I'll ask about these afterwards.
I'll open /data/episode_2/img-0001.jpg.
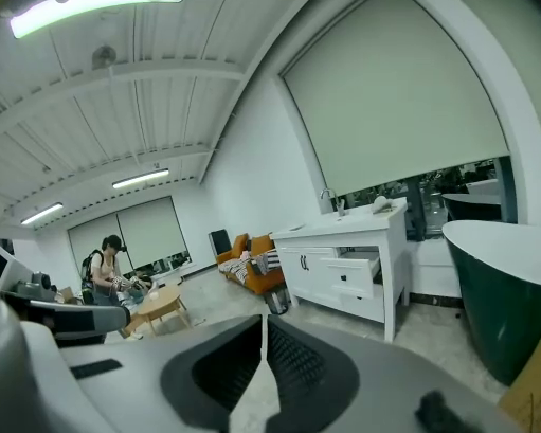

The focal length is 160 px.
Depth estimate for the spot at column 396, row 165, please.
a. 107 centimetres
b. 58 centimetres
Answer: a
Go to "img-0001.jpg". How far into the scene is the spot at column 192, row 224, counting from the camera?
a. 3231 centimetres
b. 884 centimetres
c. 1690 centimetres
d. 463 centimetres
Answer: d
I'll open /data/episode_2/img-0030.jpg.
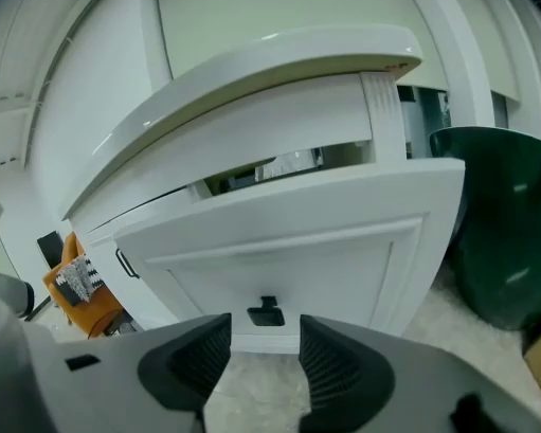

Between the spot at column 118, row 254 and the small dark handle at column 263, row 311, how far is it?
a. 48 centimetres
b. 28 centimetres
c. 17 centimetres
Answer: a
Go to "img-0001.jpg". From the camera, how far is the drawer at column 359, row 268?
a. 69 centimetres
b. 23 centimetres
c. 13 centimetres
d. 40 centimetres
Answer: a
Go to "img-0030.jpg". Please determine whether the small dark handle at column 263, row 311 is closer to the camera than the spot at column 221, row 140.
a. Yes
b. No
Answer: a
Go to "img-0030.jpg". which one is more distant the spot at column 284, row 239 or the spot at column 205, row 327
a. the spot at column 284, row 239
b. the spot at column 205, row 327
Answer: a
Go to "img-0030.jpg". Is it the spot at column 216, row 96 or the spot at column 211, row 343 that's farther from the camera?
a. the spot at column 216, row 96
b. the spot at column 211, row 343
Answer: a
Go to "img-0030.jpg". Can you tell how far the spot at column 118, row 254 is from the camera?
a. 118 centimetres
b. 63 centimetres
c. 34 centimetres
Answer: c
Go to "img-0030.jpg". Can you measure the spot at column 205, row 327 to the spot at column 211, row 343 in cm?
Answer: 1 centimetre
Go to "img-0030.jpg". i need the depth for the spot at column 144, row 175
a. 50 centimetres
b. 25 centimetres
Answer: b
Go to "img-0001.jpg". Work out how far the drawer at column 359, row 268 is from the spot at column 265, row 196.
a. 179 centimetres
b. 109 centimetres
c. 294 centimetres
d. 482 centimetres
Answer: a
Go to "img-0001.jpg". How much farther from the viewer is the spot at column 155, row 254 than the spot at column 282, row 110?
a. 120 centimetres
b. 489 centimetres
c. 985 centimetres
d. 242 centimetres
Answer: d
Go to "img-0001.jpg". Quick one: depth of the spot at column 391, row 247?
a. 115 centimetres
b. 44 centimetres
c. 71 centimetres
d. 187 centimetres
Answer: c
